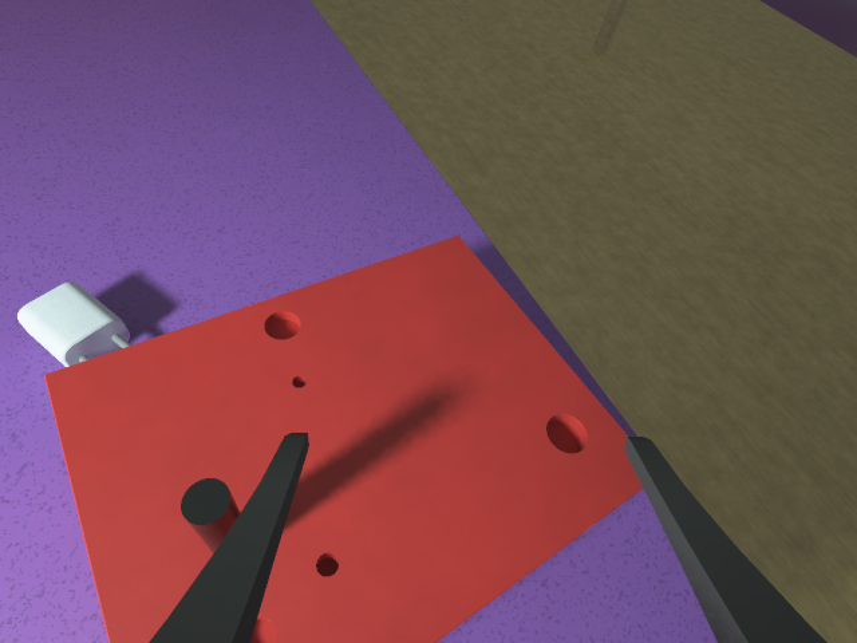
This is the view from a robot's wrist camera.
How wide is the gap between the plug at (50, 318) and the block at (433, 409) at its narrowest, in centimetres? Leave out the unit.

3

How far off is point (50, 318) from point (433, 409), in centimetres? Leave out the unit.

21

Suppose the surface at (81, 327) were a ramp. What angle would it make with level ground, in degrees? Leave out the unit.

1

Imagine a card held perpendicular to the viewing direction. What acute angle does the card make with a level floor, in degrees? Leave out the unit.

38

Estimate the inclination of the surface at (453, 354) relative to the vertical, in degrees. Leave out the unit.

90

